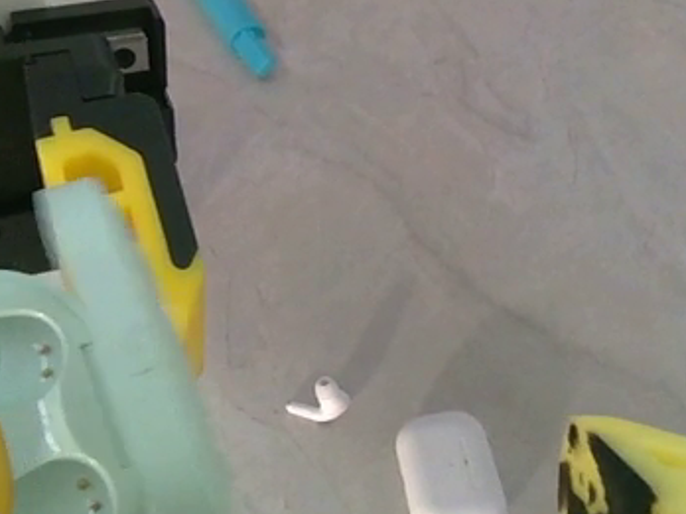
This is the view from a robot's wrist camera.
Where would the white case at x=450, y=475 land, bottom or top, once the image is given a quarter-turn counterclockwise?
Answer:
Top.
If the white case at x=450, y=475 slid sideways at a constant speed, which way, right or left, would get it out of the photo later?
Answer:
Left.
